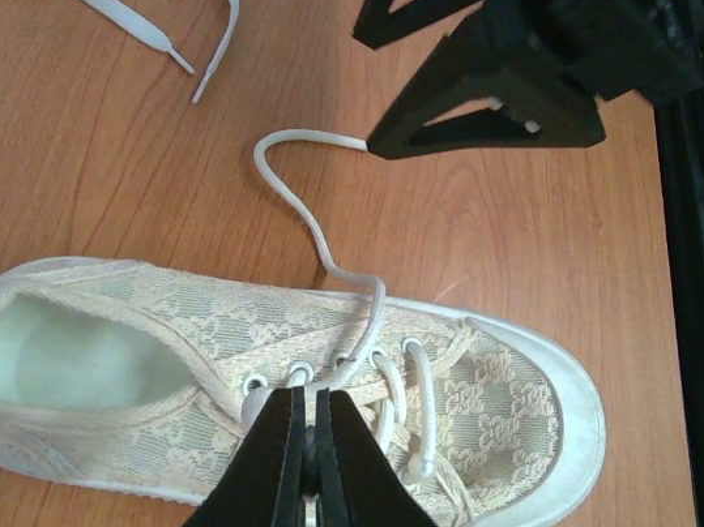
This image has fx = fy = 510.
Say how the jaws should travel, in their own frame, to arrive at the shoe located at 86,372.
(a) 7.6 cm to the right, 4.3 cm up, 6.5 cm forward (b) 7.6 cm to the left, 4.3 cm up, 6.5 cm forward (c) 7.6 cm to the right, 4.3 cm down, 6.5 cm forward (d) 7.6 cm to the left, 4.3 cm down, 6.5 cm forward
(d)

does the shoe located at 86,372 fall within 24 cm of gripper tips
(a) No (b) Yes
(b)

